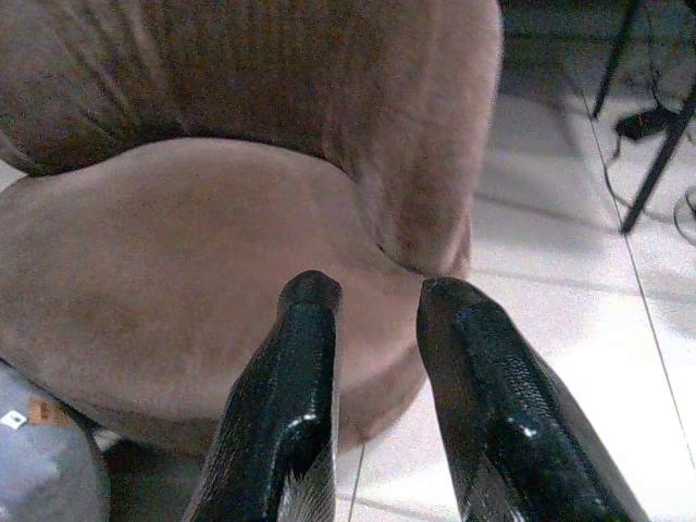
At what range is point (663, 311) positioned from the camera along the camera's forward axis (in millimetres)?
900

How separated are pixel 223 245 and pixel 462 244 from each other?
319mm

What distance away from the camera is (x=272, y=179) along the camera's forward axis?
0.709 m

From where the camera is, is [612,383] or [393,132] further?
[612,383]

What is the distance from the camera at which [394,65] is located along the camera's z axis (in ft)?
1.721

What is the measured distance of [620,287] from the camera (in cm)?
94.9

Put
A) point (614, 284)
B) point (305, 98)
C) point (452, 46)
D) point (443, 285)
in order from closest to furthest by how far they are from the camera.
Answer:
point (443, 285) < point (452, 46) < point (305, 98) < point (614, 284)

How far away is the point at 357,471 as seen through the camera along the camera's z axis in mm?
761

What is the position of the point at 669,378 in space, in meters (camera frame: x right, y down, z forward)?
(0.584, 0.219, 0.808)

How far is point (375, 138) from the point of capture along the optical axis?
0.551 meters

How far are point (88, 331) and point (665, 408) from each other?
921 millimetres

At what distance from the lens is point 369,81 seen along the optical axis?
0.571 m

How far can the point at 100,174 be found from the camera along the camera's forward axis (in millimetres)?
766

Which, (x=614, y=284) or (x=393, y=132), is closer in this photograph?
(x=393, y=132)

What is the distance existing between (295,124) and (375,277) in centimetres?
33.4

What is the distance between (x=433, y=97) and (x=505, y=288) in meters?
0.607

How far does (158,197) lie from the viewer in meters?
0.681

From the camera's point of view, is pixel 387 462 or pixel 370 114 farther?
pixel 387 462

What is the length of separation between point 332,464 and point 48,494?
56.4 cm

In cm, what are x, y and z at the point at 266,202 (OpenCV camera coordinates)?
(-12.7, -8.5, 66.4)

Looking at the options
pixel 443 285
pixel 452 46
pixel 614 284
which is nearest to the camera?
pixel 443 285

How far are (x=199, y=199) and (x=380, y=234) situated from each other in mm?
287

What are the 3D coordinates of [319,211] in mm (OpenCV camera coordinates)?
(-47, -71, 652)
